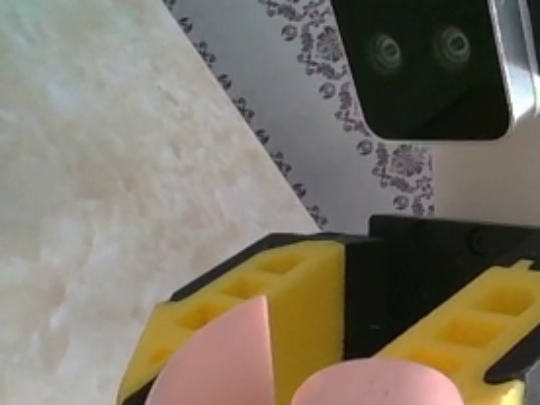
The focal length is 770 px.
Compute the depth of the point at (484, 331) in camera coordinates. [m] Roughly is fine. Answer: 0.12
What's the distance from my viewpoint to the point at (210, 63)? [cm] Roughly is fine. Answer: 73
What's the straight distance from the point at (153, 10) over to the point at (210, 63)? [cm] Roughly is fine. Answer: 12
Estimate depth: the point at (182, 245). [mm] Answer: 489
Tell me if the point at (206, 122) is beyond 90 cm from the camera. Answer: nope
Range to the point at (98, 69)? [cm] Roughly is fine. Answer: 52
